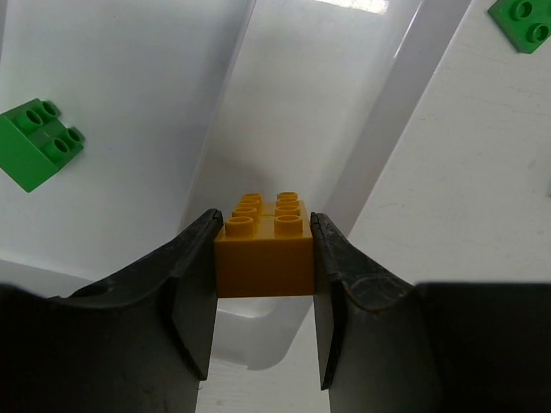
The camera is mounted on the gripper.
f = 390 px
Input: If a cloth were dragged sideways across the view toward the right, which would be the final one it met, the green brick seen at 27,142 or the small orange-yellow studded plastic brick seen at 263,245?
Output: the small orange-yellow studded plastic brick
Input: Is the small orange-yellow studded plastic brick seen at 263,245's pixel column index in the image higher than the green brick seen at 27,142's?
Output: yes
